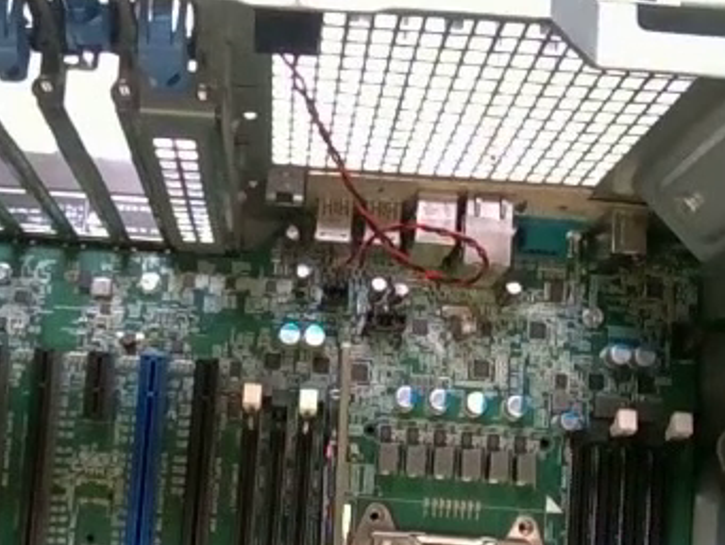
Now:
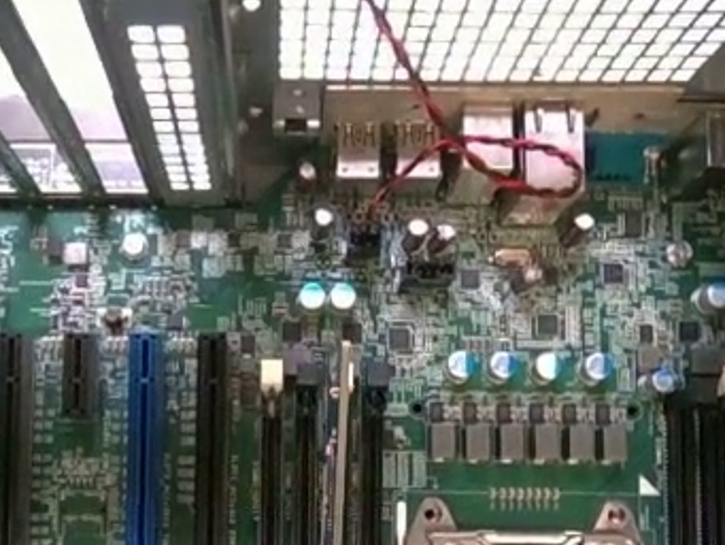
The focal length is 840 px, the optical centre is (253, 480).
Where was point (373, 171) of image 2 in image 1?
[345, 236]
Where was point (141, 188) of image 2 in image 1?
[157, 236]
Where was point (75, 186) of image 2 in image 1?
[104, 230]
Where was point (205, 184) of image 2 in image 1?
[209, 239]
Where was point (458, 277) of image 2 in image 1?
[410, 325]
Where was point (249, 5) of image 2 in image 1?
[248, 116]
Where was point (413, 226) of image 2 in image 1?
[375, 283]
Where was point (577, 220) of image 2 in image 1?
[508, 286]
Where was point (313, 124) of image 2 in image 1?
[298, 198]
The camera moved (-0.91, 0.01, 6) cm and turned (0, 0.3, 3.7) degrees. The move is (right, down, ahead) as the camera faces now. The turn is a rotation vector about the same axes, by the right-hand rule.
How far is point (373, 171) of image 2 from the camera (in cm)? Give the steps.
Same point in image 1: (345, 236)
Lens distortion: small
Without the rotation = (345, 236) rotated by (0, -0.3, -3.7) degrees = (325, 231)
Disparity in y = 231 - 171 = 60 px
Pixels from centre = 231 - 480 = -249 px
Depth = (focal length * move down - pixels from centre * move ahead) / disparity = (840 * 0.01 - (-249) * 6) / 60 = (8.4 - (-1494)) / 60 = 1502.4 / 60 = 25.0 cm
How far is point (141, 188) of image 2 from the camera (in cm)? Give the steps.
Same point in image 1: (157, 236)
Lens distortion: small
Without the rotation = (157, 236) rotated by (0, -0.3, -3.7) degrees = (137, 243)
Disparity in y = 243 - 188 = 55 px
Pixels from centre = 243 - 480 = -237 px
Depth = (focal length * move down - pixels from centre * move ahead) / disparity = (840 * 0.01 - (-237) * 6) / 55 = (8.4 - (-1422)) / 55 = 1430.4 / 55 = 26.0 cm
